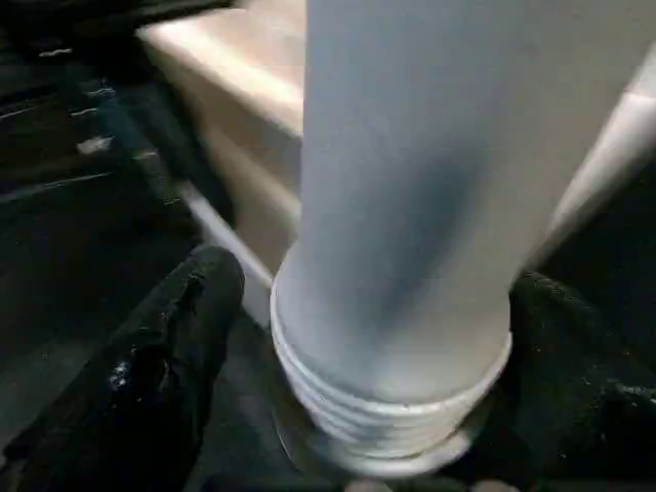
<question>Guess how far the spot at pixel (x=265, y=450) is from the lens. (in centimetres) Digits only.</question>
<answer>12.7</answer>
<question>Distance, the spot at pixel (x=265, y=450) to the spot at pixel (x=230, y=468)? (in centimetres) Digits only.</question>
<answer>1.2</answer>
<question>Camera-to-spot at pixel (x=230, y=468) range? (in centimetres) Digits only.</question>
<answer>12.3</answer>
